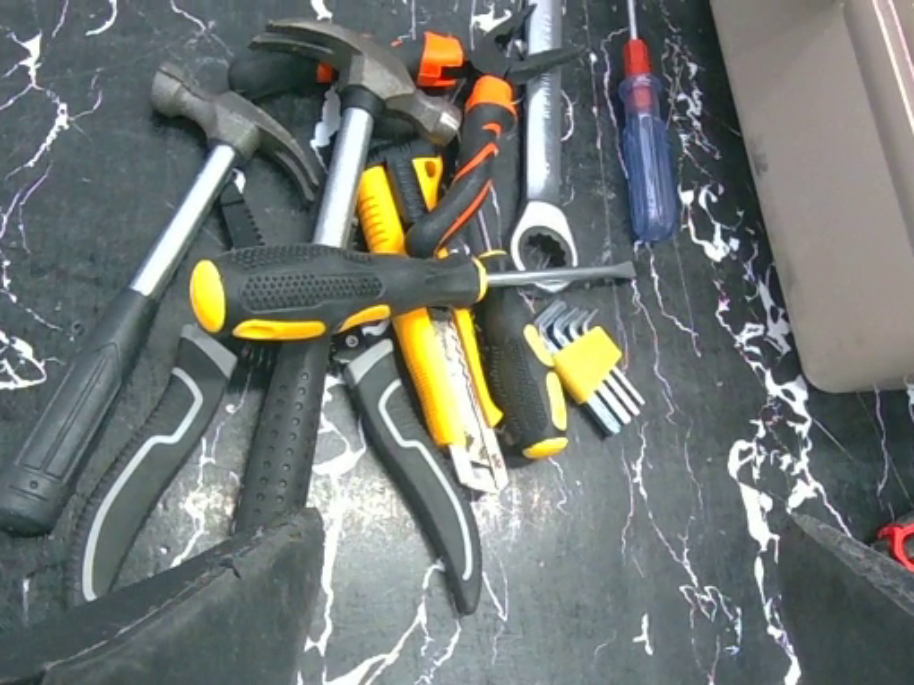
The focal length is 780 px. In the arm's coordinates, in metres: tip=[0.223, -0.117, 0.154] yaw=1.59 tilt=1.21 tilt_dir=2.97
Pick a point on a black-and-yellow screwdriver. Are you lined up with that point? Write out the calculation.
Black-and-yellow screwdriver: pixel (280, 291)
Going straight down, the gripper lands at: (366, 590)
Offset right in the picture ≈ -0.044 m
Offset up in the picture ≈ 0.080 m
Picture right, in the arm's axes = (cos(yaw), sin(yaw)) = (cos(1.59), sin(1.59)) = (-0.019, 1.000)
Picture up, in the arm's axes = (-sin(yaw), cos(yaw)) = (-1.000, -0.019)
Move = offset right · picture right + offset up · picture up = -0.044 · (-0.019, 1.000) + 0.080 · (-1.000, -0.019) = (-0.079, -0.046) m
New position = tip + move = (0.223, -0.117) + (-0.079, -0.046) = (0.144, -0.163) m
Length of the move = √((-0.079)² + (-0.046)²) = 0.091 m
Lined up (within 0.02 m)? 0.091 ≥ 0.02, so no
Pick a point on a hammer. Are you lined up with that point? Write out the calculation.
Hammer: pixel (27, 497)
Going straight down, the gripper lands at: (366, 590)
Offset right in the picture ≈ -0.104 m
Offset up in the picture ≈ 0.021 m
Picture right, in the arm's axes = (cos(yaw), sin(yaw)) = (cos(1.59), sin(1.59)) = (-0.019, 1.000)
Picture up, in the arm's axes = (-sin(yaw), cos(yaw)) = (-1.000, -0.019)
Move = offset right · picture right + offset up · picture up = -0.104 · (-0.019, 1.000) + 0.021 · (-1.000, -0.019) = (-0.019, -0.104) m
New position = tip + move = (0.223, -0.117) + (-0.019, -0.104) = (0.204, -0.221) m
Length of the move = √((-0.019)² + (-0.104)²) = 0.106 m
Lined up (within 0.02 m)? 0.106 ≥ 0.02, so no
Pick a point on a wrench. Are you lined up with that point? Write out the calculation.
Wrench: pixel (543, 232)
Going straight down, the gripper lands at: (366, 590)
Offset right in the picture ≈ 0.061 m
Offset up in the picture ≈ 0.153 m
Picture right, in the arm's axes = (cos(yaw), sin(yaw)) = (cos(1.59), sin(1.59)) = (-0.019, 1.000)
Picture up, in the arm's axes = (-sin(yaw), cos(yaw)) = (-1.000, -0.019)
Move = offset right · picture right + offset up · picture up = 0.061 · (-0.019, 1.000) + 0.153 · (-1.000, -0.019) = (-0.154, 0.058) m
New position = tip + move = (0.223, -0.117) + (-0.154, 0.058) = (0.069, -0.059) m
Length of the move = √((-0.154)² + 0.058²) = 0.165 m
Lined up (within 0.02 m)? 0.165 ≥ 0.02, so no
